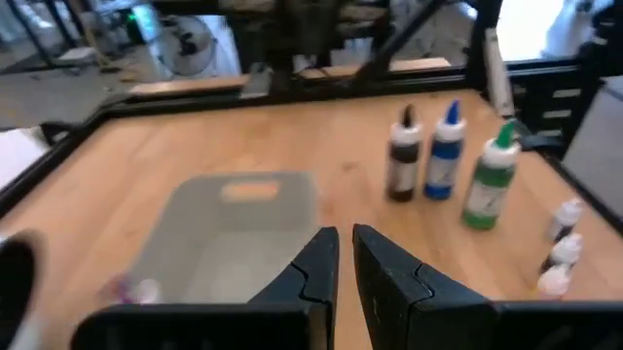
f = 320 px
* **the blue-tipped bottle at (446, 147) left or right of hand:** right
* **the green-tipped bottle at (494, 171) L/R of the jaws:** right
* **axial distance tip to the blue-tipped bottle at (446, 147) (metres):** 0.220
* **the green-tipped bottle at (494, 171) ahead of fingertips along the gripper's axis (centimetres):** 17.4
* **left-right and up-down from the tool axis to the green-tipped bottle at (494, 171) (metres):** 0.153 right; 0.036 down
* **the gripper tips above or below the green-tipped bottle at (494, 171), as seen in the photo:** below
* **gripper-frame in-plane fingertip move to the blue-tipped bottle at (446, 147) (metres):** 0.126 right; 0.025 down
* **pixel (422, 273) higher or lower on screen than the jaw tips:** lower
